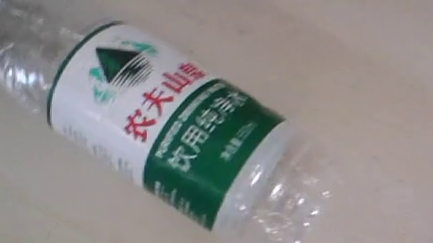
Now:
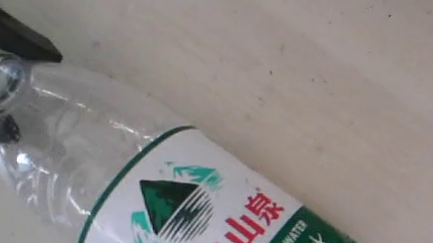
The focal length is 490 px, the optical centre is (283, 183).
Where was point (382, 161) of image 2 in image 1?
[294, 35]
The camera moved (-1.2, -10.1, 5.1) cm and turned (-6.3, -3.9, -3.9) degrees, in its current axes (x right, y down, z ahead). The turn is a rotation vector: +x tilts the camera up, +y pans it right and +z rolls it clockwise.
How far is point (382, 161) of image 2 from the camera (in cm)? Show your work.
Match in image 1: (294, 35)
Lens distortion: small
With the camera's turn undone = (294, 35) rotated by (6.3, 3.9, 3.9) degrees = (341, -25)
Shift in y = -25 - 161 = -186 px
Pixels from centre = -25 - 183 = -208 px
Depth = (focal length * move down - pixels from centre * move ahead) / shift = (490 * (-10.1) - (-208) * 5.1) / (-186) = (-4949 - (-1060.8)) / (-186) = -3888.2 / (-186) = 20.9 cm
